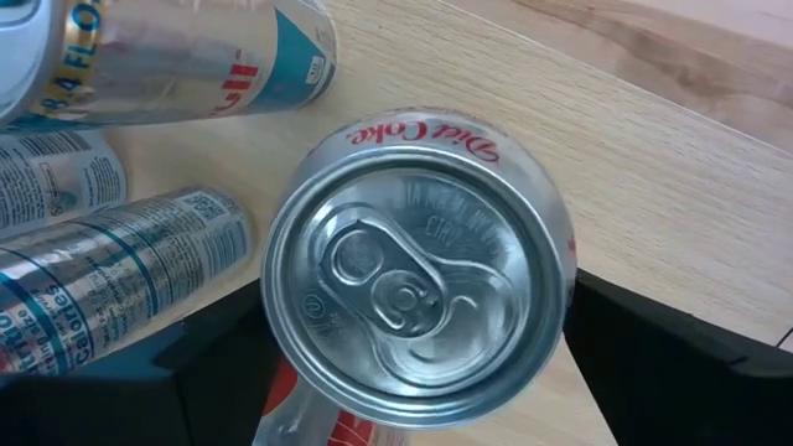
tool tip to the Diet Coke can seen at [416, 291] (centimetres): 3.0
